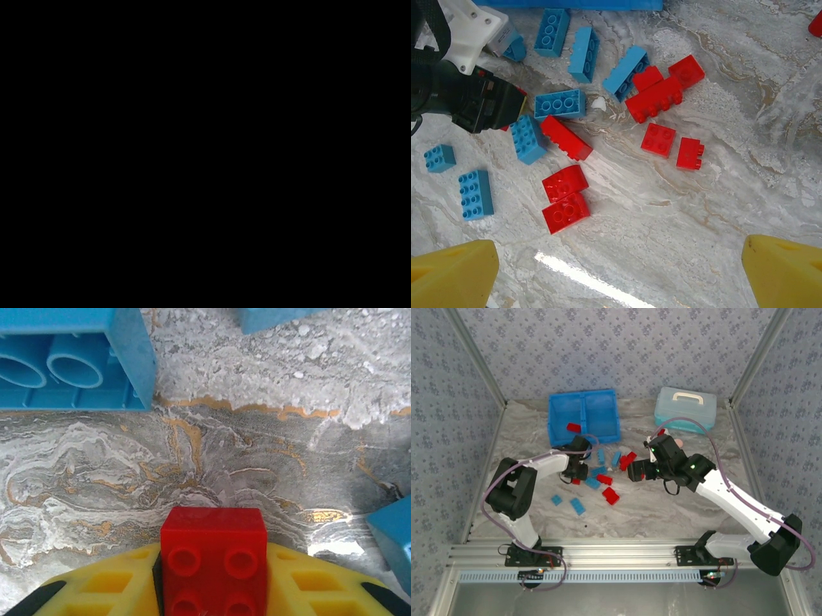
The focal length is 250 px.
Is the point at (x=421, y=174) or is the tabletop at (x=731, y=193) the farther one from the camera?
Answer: the point at (x=421, y=174)
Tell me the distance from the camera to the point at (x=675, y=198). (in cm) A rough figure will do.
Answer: 29 cm
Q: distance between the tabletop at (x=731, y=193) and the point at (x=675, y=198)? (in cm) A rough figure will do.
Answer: 6 cm
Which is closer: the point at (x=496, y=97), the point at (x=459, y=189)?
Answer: the point at (x=496, y=97)
